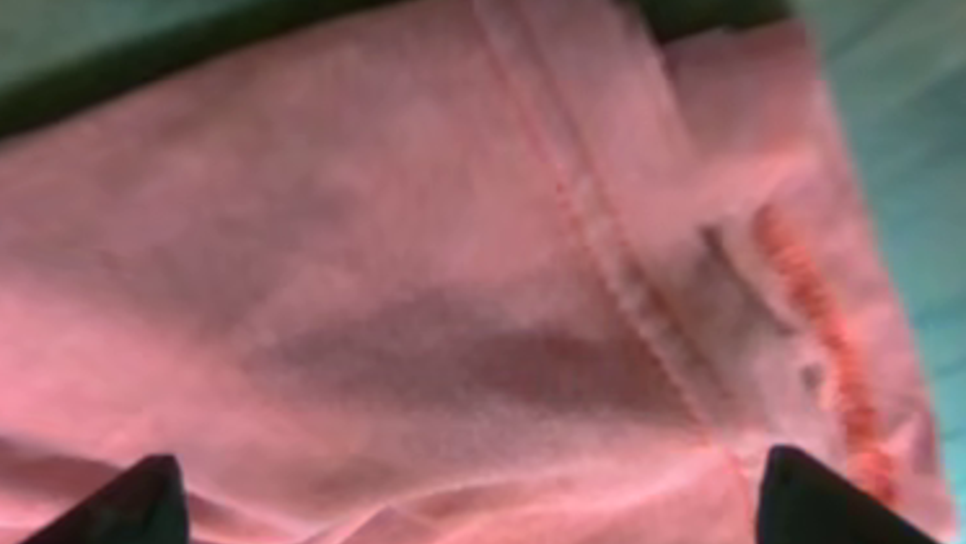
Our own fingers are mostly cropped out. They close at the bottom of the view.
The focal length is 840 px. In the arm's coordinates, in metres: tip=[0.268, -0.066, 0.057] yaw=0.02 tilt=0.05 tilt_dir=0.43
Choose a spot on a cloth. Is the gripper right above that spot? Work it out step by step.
Cloth: at (436, 268)
Where the gripper would land: (452, 267)
Error right in the picture ≈ -0.003 m
Error up in the picture ≈ -0.001 m
Picture right, in the arm's axes = (cos(yaw), sin(yaw)) = (cos(0.02), sin(0.02)) = (1.000, 0.020)
Picture up, in the arm's axes = (-sin(yaw), cos(yaw)) = (-0.020, 1.000)
Move = error right × picture right + error up × picture up = -0.003 × (1.000, 0.020) + (-0.001) × (-0.020, 1.000) = (-0.003, -0.001) m
New position = tip + move = (0.268, -0.066) + (-0.003, -0.001) = (0.265, -0.067) m
Distance to move = √((-0.003)² + (-0.001)²) = 0.003 m
Lined up (within 0.02 m)? 0.003 < 0.02, so yes
